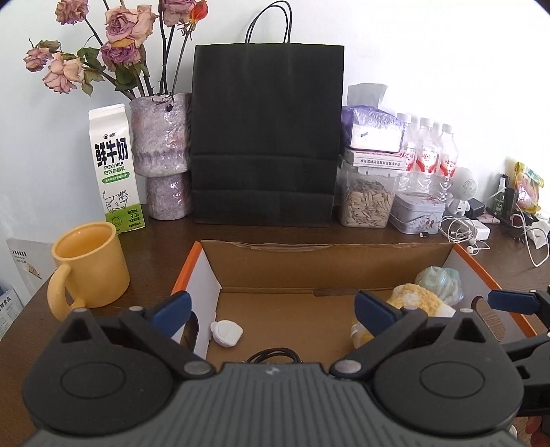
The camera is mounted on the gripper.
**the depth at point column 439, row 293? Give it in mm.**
roughly 233 millimetres

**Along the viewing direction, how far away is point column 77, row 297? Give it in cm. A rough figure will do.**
roughly 23 centimetres

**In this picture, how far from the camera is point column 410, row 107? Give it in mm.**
roughly 465 millimetres

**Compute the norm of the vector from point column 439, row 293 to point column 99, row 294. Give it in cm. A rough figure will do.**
roughly 39 centimetres

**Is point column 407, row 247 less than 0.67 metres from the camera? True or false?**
true

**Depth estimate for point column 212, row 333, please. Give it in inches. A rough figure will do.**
roughly 9 inches

